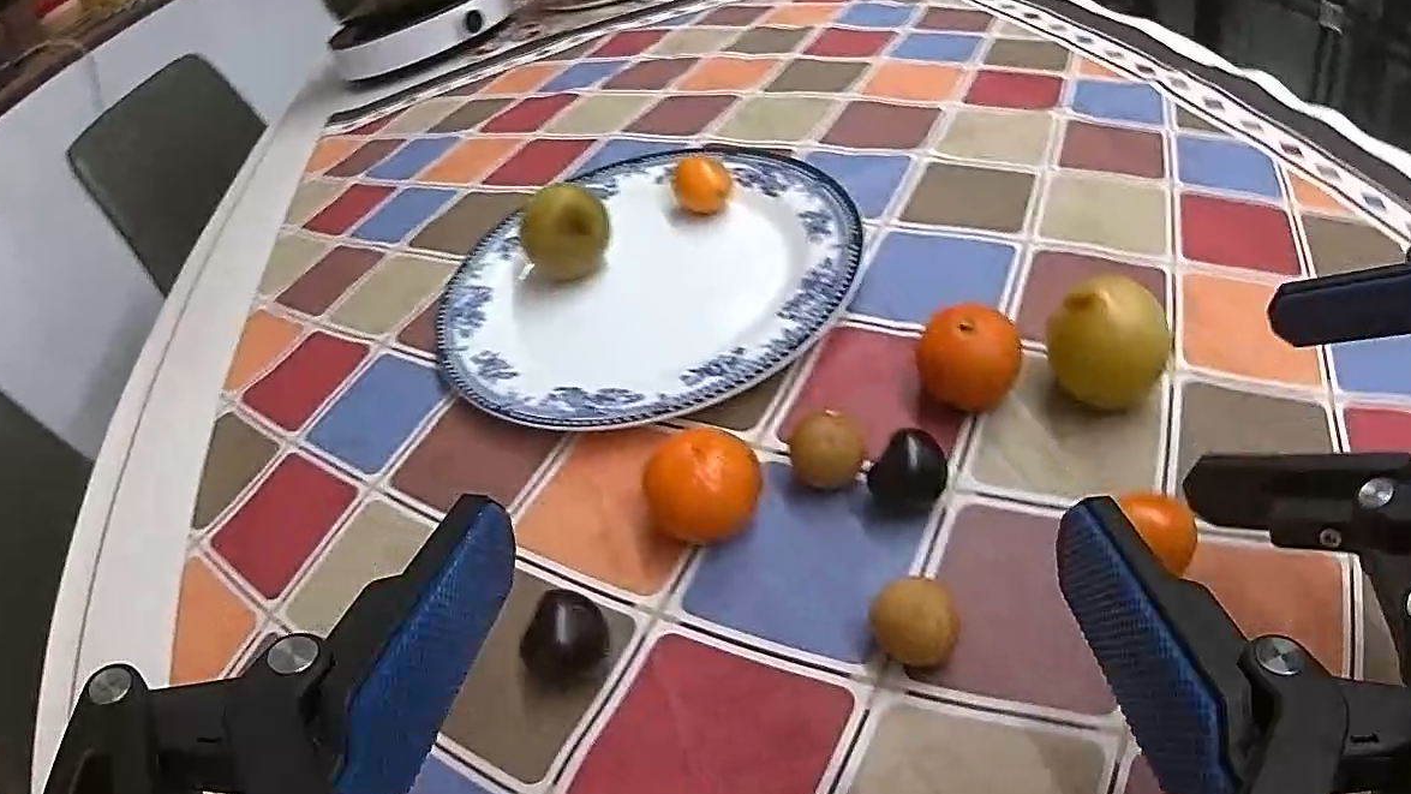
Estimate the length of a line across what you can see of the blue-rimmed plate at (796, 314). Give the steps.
Physical span ≈ 21.6 cm
Opposite edges: (437, 361), (862, 219)
Apparent span = sqrt((862 - 437)^2 + (361 - 219)^2) = 448 px
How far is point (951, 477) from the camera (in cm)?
25.3
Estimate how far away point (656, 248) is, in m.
0.385
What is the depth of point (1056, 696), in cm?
18.3
